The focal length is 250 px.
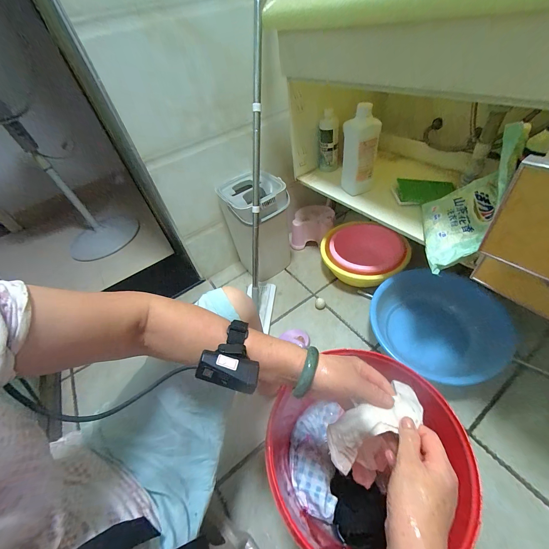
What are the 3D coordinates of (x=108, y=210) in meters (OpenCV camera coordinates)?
(-0.941, -0.363, 1.426)

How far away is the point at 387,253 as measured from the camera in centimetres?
91.2

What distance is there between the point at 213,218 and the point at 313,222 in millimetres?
442

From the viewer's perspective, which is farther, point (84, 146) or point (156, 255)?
point (156, 255)

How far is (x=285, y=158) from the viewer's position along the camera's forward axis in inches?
38.27

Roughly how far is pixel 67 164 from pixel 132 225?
405 mm

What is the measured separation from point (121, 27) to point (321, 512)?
113.6cm

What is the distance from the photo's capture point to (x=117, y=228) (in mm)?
1504

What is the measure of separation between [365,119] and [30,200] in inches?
66.25

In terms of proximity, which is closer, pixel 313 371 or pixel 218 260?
pixel 313 371

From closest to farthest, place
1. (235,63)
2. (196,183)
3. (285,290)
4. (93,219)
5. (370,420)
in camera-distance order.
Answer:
(370,420) < (235,63) < (196,183) < (285,290) < (93,219)

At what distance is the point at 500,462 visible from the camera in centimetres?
61.2

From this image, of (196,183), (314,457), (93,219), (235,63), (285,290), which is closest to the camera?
(314,457)

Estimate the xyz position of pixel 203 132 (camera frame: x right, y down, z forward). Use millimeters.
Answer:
(-239, -477, 844)

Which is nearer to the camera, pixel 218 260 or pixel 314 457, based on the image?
pixel 314 457

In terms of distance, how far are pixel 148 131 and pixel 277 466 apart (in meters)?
1.040

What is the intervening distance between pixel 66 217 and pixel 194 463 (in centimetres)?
161.1

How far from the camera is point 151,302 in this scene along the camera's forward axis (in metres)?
0.323

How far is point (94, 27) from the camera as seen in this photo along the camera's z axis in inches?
24.82

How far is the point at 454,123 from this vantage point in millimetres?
822

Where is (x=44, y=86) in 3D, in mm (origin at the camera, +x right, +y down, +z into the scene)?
(-774, -633, 848)

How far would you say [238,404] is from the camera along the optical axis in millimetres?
801

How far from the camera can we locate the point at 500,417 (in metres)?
0.674
